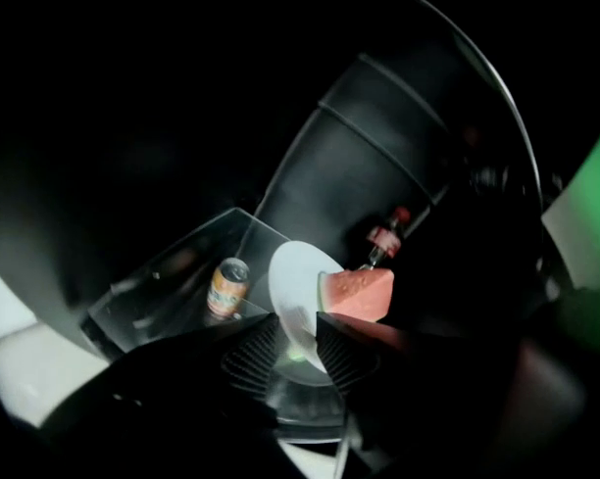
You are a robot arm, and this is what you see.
**How far away from the viewer does pixel 349,359 sit? No need to be exact. Say it as you would aloud.**
Six centimetres.

**So how far away from us is pixel 371,276 in this picture? No need to be exact. Say it as you would aloud.**
Thirteen centimetres.

**Where in the image can you see the red watermelon wedge?**
358,294

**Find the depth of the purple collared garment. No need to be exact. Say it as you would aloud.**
Not found.

